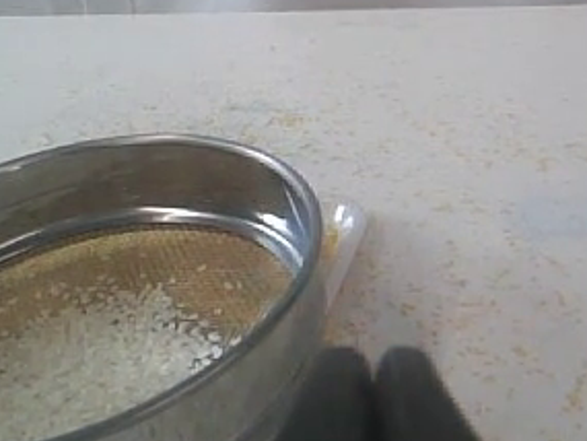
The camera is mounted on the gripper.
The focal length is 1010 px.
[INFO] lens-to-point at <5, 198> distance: 19.3 inches.
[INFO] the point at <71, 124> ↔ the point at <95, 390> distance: 11.1 inches.
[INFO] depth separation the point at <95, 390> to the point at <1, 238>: 3.5 inches.
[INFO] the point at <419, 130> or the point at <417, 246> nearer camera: The point at <417, 246>.
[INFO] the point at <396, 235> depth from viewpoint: 19.1 inches.
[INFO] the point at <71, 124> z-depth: 25.6 inches.
